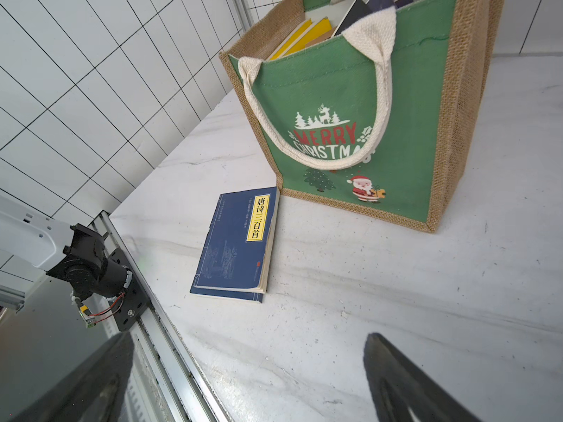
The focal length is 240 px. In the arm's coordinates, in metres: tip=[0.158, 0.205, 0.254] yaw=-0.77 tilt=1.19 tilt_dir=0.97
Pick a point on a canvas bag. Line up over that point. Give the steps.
Canvas bag: at (350, 120)
Spot straight below the gripper: (331, 395)
Offset right in the picture ≈ 0.086 m
Offset up in the picture ≈ 0.206 m
Picture right, in the arm's axes = (cos(yaw), sin(yaw)) = (cos(-0.77), sin(-0.77)) = (0.718, -0.696)
Picture up, in the arm's axes = (-sin(yaw), cos(yaw)) = (0.696, 0.718)
Move = offset right × picture right + offset up × picture up = 0.086 × (0.718, -0.696) + 0.206 × (0.696, 0.718) = (0.205, 0.088) m
Target = tip + move = (0.158, 0.205) + (0.205, 0.088) = (0.363, 0.293) m
Length of the move = √(0.205² + 0.088²) = 0.223 m
Lined up before the move (within 0.02 m)? 0.223 ≥ 0.02, so no
